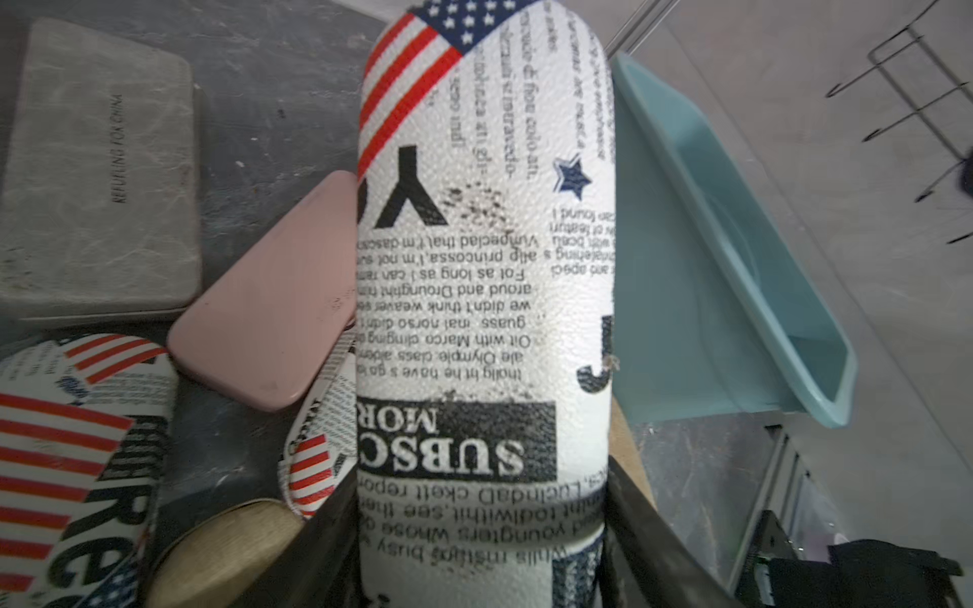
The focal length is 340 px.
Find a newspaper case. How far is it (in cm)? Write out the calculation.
Position in the image: (485, 315)
Endpoints: (357, 304), (613, 304)
Size in the image = 613 − 357 = 256 px
Physical size ≈ 5.2 cm
Depth = focal length × physical size / size in the image = 340 × 5.2 / 256 = 6.9 cm
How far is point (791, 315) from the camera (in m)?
0.365
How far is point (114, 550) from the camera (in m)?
0.123
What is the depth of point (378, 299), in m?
0.066
